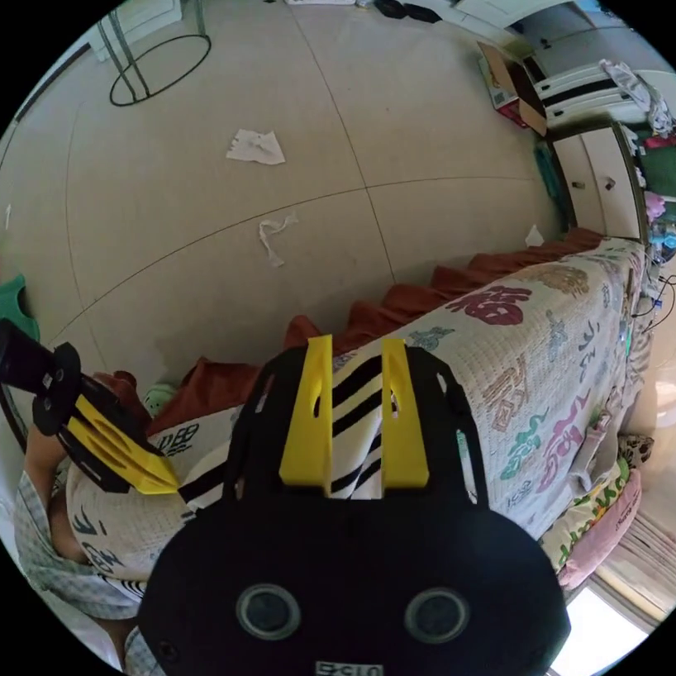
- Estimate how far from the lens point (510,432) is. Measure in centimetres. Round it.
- The camera is 20 centimetres from point (510,432).
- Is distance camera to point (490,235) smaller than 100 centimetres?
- yes
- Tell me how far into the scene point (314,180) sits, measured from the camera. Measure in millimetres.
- The depth is 487 millimetres.
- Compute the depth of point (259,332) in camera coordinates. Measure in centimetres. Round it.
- I'd estimate 54 centimetres.
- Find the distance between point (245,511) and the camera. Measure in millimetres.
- Approximately 46 millimetres.
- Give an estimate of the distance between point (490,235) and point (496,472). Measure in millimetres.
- They're about 744 millimetres apart.
